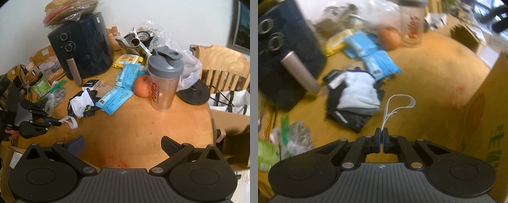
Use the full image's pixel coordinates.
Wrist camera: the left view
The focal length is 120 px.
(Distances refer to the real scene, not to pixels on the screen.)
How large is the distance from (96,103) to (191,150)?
34.5 cm

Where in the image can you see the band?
(70, 121)

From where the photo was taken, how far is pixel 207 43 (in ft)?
2.05

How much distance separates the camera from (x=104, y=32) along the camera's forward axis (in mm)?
429

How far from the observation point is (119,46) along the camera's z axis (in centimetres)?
62.3

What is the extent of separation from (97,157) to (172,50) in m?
0.33

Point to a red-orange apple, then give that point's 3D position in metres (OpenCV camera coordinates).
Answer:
[142,86], at (0.059, -0.070, 0.363)

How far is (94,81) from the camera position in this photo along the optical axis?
45.2 cm

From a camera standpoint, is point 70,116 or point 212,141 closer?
point 212,141

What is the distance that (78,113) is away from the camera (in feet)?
1.19

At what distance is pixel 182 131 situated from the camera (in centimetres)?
30.5

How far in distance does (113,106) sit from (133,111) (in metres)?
0.07

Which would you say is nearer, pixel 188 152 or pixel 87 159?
pixel 188 152

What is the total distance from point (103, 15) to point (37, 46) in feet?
1.97

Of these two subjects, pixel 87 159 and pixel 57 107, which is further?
pixel 57 107

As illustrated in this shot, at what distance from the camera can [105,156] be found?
303mm

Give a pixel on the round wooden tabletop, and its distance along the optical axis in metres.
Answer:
(140, 124), 0.343 metres

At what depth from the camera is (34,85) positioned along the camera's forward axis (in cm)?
43.8

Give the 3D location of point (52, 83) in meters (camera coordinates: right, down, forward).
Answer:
(-0.368, -0.126, 0.523)

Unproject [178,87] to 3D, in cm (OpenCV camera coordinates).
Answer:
(16.1, -6.3, 31.6)
